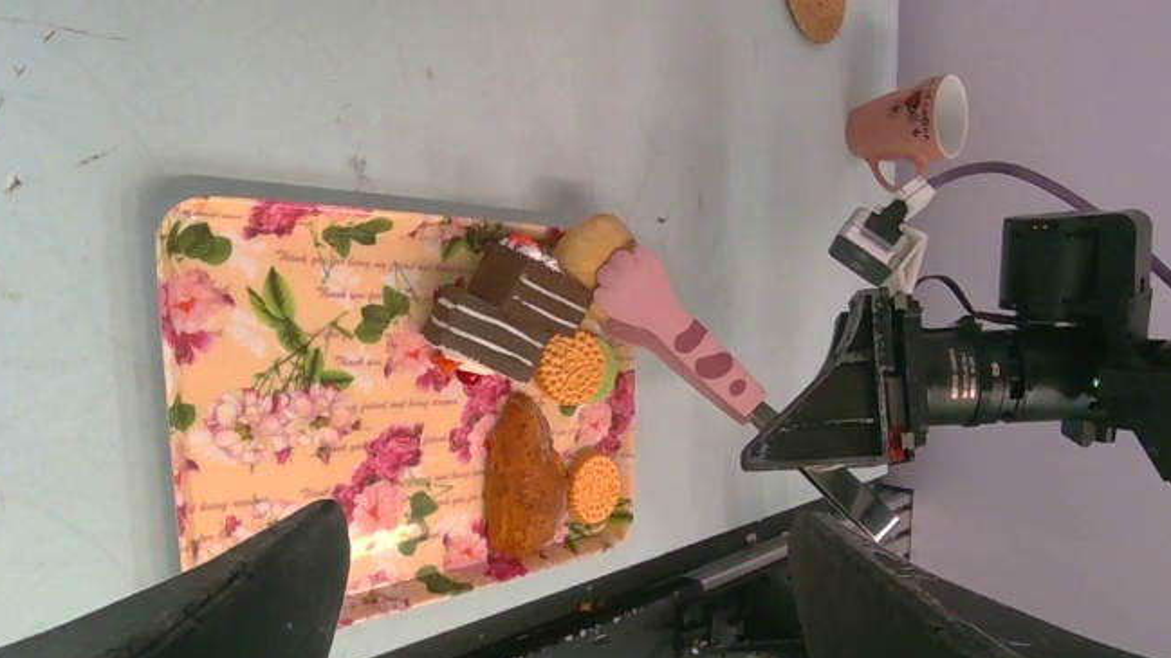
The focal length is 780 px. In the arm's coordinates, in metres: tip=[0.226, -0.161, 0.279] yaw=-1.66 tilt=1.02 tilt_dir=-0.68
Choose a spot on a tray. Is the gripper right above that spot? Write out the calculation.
Tray: pixel (322, 413)
Spot straight below the gripper: (169, 430)
Gap right in the image ≈ 0.073 m
Gap up in the image ≈ 0.003 m
Image right, in the arm's axes = (cos(yaw), sin(yaw)) = (cos(-1.66), sin(-1.66)) = (-0.089, -0.996)
Image up, in the arm's axes = (-sin(yaw), cos(yaw)) = (0.996, -0.089)
Move = gap right · image right + gap up · image up = 0.073 · (-0.089, -0.996) + 0.003 · (0.996, -0.089) = (-0.004, -0.073) m
New position = tip + move = (0.226, -0.161) + (-0.004, -0.073) = (0.222, -0.234) m
Length of the move = √((-0.004)² + (-0.073)²) = 0.073 m
Lined up (within 0.02 m)? 0.073 ≥ 0.02, so no
